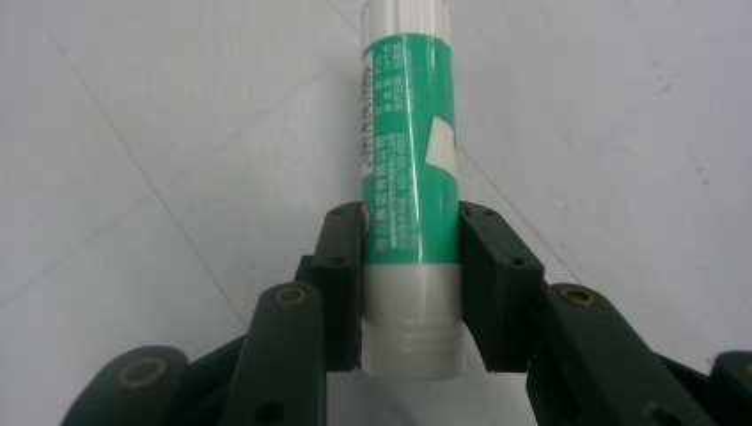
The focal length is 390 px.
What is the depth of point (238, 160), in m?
0.136
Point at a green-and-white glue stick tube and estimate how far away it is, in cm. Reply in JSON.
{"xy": [408, 164], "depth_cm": 8.8}
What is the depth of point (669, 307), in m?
0.123
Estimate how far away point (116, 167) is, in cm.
13.7
